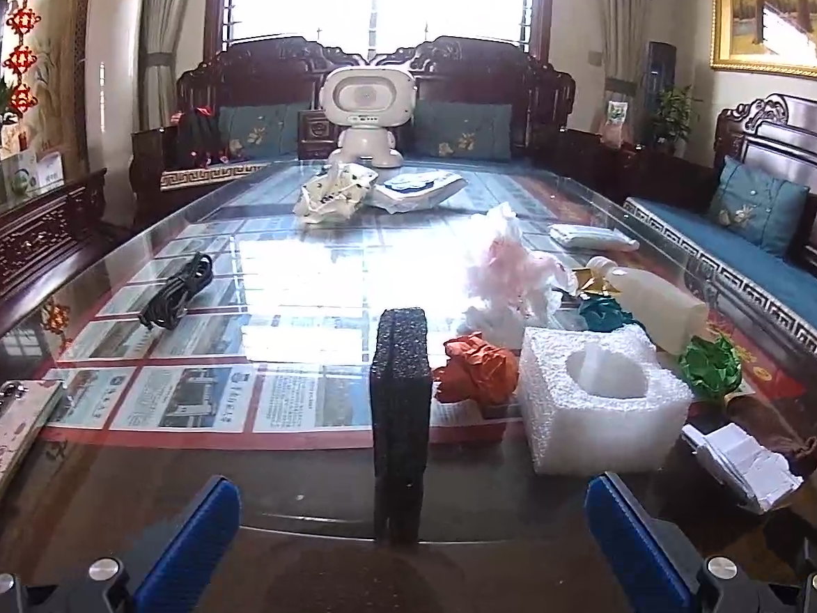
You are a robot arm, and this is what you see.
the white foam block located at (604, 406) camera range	20.2 centimetres.
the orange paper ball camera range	25.1 centimetres.
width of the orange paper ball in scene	4.6 centimetres.
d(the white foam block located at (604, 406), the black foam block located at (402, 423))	10.2 centimetres.
